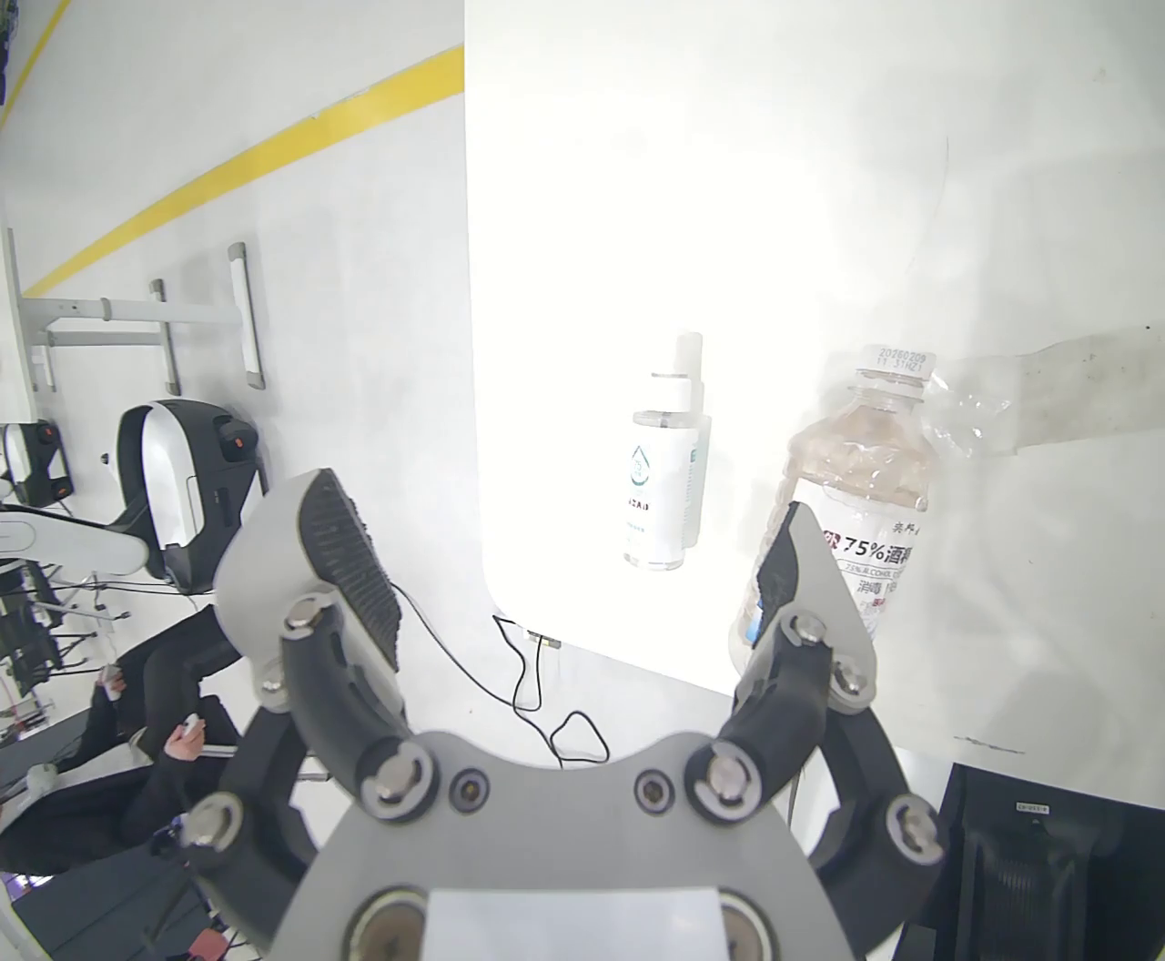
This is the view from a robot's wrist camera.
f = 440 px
Operator: How wide should I open the fingers to get around the slim white bottle at pixel (665, 431)?
Robot: 3.7 cm
Operator: How long is the slim white bottle at pixel (665, 431) in reality?
Robot: 11.6 cm
Operator: Quick one: depth of the slim white bottle at pixel (665, 431)?
Robot: 24.4 cm
